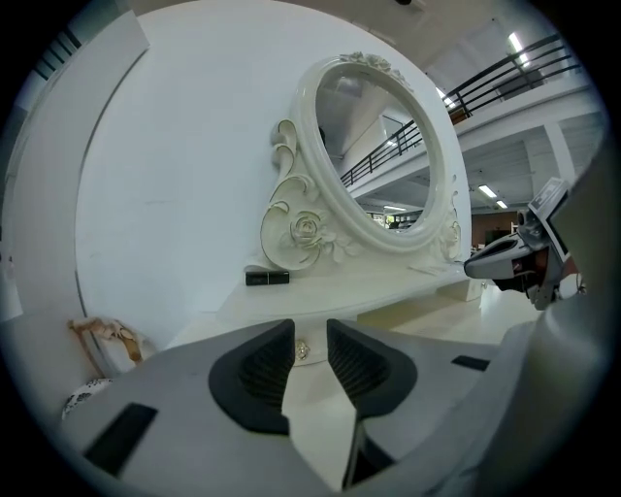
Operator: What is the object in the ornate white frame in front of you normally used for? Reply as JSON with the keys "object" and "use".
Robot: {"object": "mirror", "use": "seeing your own reflection"}
Operator: Are the camera and the point at x=212, y=295 separated by more than 10 cm?
Robot: Yes.
Operator: Roughly how far is the point at x=359, y=124 from the metal knob at x=303, y=349 in the actual scene? Use centimetres. Use a full sentence.
Robot: The actual distance between the point at x=359, y=124 and the metal knob at x=303, y=349 is close to 348.3 cm.
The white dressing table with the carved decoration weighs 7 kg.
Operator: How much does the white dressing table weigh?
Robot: 7 kg
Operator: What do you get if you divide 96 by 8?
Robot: Dividing 96 by 8 gives 12.
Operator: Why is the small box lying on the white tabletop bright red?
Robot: The small box on the white tabletop is actually black, not red.
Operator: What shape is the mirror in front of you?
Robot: Oval
